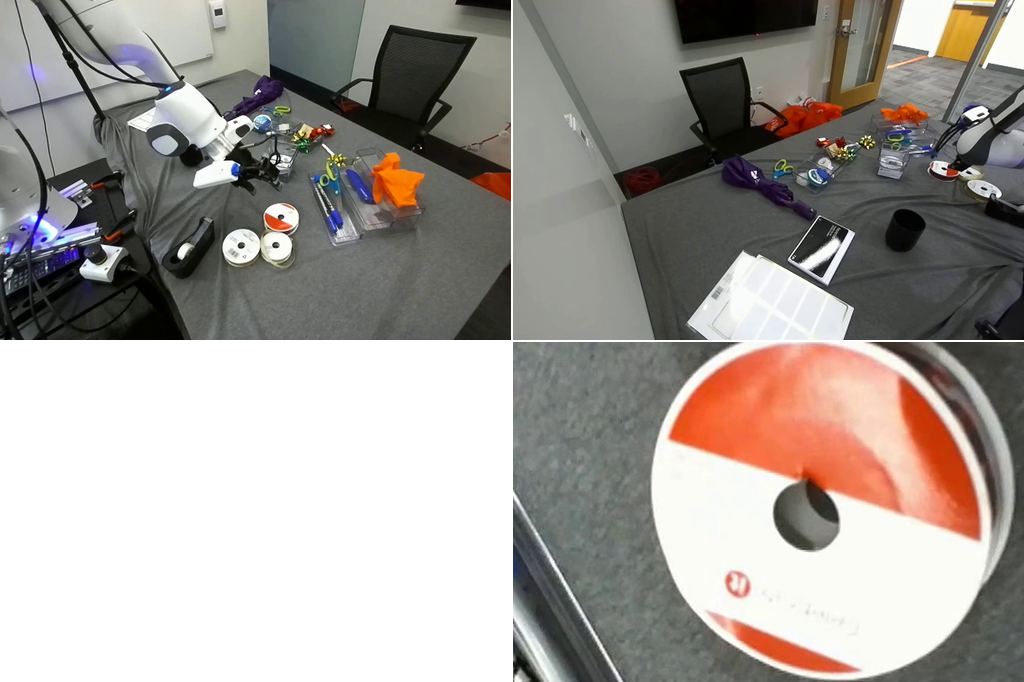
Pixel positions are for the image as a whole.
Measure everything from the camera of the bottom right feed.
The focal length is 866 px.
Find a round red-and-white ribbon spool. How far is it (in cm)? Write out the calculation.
Position in the image: (860, 540)
Edge pixels: (651, 504), (1014, 504)
Apparent span = 1014 - 651 = 363 px
Actual span: about 10.4 cm
Distance from the camera = focal length * actual span / apparent span = 866 * 10.4 / 363 = 24.8 cm
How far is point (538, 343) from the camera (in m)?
0.301
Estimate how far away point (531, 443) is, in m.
0.321
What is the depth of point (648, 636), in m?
0.331
